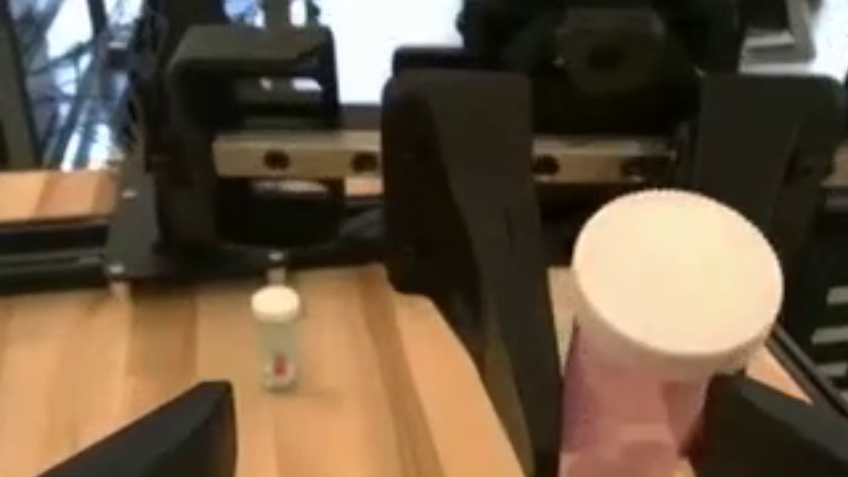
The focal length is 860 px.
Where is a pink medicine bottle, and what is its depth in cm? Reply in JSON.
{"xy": [674, 261], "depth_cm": 11.0}
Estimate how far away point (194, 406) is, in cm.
9.5
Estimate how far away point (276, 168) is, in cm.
20.5
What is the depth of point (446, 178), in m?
0.170
